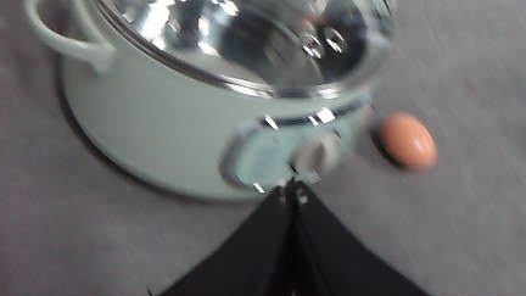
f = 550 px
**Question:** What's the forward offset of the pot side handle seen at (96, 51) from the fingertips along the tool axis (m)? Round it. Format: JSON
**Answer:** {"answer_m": 0.21}

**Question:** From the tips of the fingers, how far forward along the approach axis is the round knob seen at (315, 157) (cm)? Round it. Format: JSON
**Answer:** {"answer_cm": 23}

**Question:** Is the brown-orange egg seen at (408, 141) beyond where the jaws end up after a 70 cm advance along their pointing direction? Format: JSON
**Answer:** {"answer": false}

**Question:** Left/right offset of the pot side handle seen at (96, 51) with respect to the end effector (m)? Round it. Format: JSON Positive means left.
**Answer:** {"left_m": 0.12}

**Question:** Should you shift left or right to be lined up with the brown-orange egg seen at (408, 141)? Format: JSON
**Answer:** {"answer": "right"}

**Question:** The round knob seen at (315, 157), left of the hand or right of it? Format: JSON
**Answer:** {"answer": "right"}

